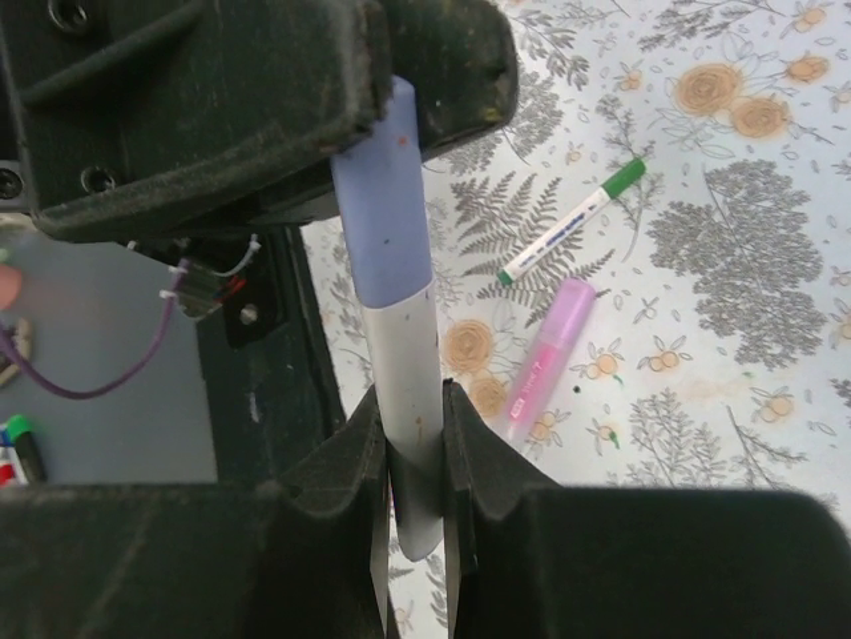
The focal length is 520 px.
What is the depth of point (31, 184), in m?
0.086
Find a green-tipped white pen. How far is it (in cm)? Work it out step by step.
Location: (630, 173)
Opposite edges: (500, 281), (642, 163)
Apparent size = √((642 - 500)² + (281 - 163)²) = 185 px
Real size ≈ 12.3 cm
Depth = focal length · real size / apparent size = 520 · 12.3 / 185 = 34.6 cm
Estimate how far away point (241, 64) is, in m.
0.063
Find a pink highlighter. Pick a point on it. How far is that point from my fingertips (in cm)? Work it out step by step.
Where the fingertips would meet: at (421, 392), depth ≈ 14.9 cm
Pink highlighter: at (563, 325), depth ≈ 33.3 cm
Forward = object depth - fingertip depth = 33.3 - 14.9 = 18.4 cm
Right of the fingertips ≈ 8.9 cm
Down from the fingertips ≈ -1.9 cm
Straight-line distance = √(forward² + right² + down²) = √(18.4² + 8.9² + (-1.9)²) = 20.5 cm
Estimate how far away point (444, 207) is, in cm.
42.5
